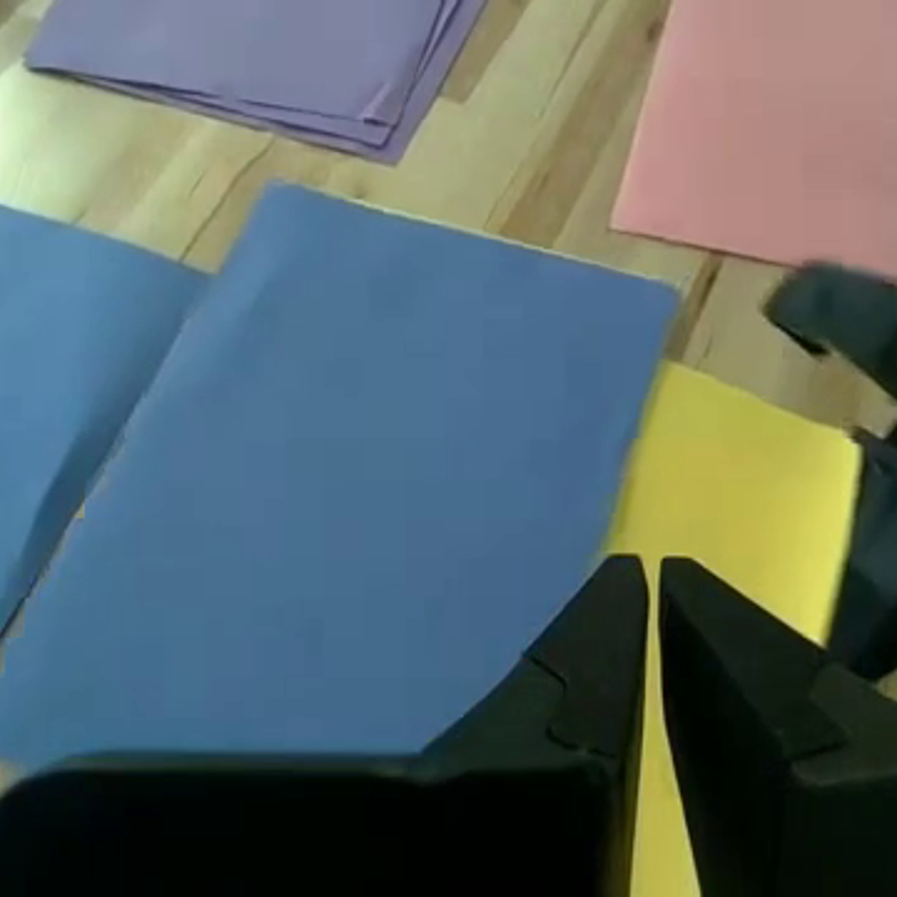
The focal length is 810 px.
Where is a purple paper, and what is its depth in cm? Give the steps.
Position in the image: (322, 58)
Edges: (28, 62), (422, 62)
Size in pixels = 422 - 28 = 394 px
True size ≈ 23.3 cm
Distance from the camera = focal length * true size / size in pixels = 810 * 23.3 / 394 = 47.9 cm
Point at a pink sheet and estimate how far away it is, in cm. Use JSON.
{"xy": [853, 135], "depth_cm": 46.8}
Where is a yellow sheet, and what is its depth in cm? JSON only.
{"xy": [738, 499], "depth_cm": 37.6}
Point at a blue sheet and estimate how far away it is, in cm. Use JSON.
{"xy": [332, 544], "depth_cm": 36.2}
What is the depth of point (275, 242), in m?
0.43
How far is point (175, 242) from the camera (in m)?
0.43
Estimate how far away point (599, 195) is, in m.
0.45
